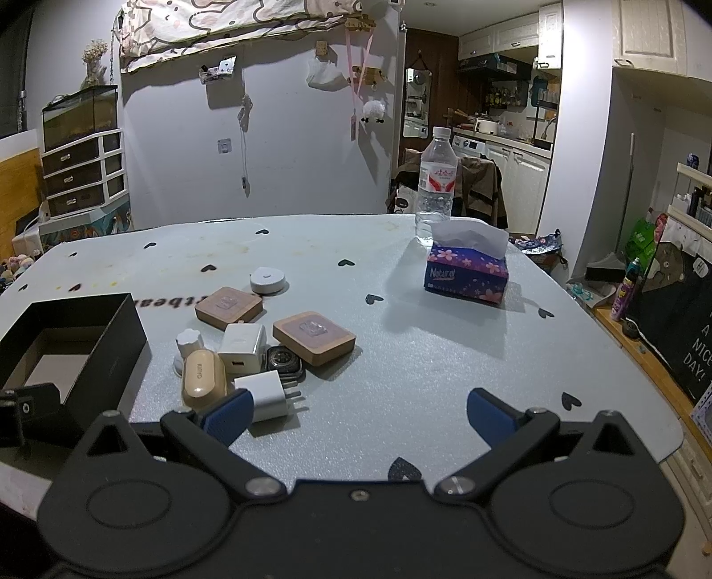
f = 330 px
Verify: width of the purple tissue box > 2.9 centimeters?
Yep.

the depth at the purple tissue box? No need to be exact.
43 centimeters.

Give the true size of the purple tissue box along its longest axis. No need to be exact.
11 centimeters.

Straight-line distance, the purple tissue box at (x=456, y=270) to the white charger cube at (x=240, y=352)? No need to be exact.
29 centimeters.

